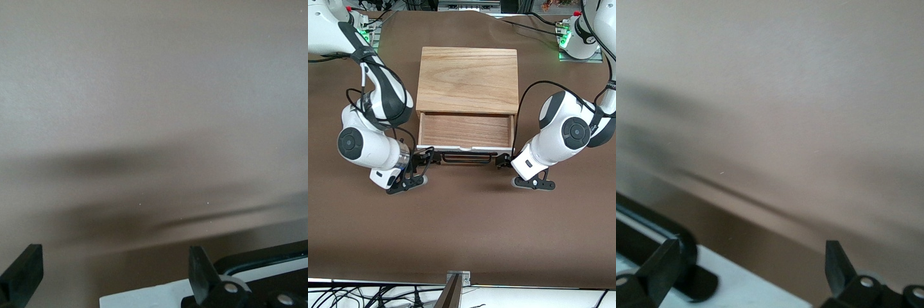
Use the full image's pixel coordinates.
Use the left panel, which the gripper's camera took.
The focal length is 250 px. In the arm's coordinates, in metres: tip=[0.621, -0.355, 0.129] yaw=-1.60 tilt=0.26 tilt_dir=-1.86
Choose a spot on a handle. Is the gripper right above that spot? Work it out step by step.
Handle: at (283, 260)
Where the gripper would land: (94, 192)
Error right in the image ≈ 0.134 m
Error up in the image ≈ -0.028 m
Image right, in the arm's axes = (cos(yaw), sin(yaw)) = (cos(-1.60), sin(-1.60)) = (-0.029, -1.000)
Image up, in the arm's axes = (-sin(yaw), cos(yaw)) = (1.000, -0.029)
Move = error right × image right + error up × image up = 0.134 × (-0.029, -1.000) + (-0.028) × (1.000, -0.029) = (-0.032, -0.133) m
Target = tip + move = (0.621, -0.355) + (-0.032, -0.133) = (0.589, -0.488) m
Distance to move = √((-0.032)² + (-0.133)²) = 0.137 m
Lined up (within 0.02 m)? 0.137 ≥ 0.02, so no
